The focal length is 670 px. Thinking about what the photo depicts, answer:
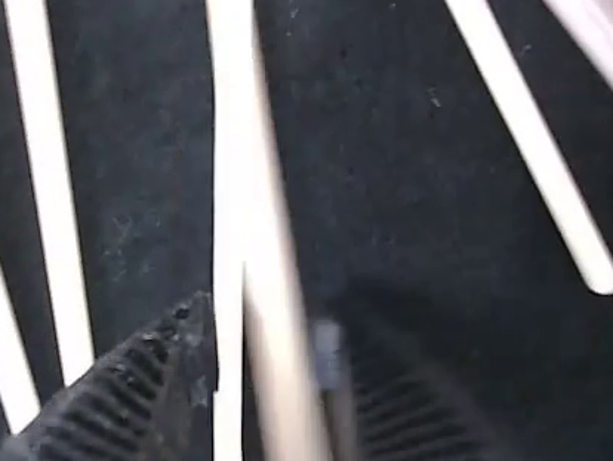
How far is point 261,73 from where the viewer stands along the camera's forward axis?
12.5 centimetres

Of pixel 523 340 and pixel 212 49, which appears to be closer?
pixel 212 49

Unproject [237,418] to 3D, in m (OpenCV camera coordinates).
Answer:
(-0.014, 0.038, 0.137)

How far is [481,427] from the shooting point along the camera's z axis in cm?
9.6

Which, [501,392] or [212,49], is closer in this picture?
[212,49]

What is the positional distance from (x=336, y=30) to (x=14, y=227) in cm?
7.2

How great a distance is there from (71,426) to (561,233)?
10.2cm

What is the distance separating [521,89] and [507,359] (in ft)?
0.188

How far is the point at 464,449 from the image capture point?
0.302 ft

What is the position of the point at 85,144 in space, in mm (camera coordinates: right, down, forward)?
(-42, -16, 125)

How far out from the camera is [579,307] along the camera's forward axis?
0.485 feet

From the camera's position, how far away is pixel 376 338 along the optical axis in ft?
0.389

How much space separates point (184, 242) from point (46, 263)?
27 millimetres

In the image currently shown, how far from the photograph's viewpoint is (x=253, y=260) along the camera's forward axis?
0.126m

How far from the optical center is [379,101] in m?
0.130

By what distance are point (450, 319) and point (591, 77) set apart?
0.182 ft

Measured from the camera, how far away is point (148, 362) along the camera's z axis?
0.110m

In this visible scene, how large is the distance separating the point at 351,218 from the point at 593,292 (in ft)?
0.181

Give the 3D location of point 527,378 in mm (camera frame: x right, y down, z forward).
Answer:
(48, 32, 151)

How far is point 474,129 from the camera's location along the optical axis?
134mm
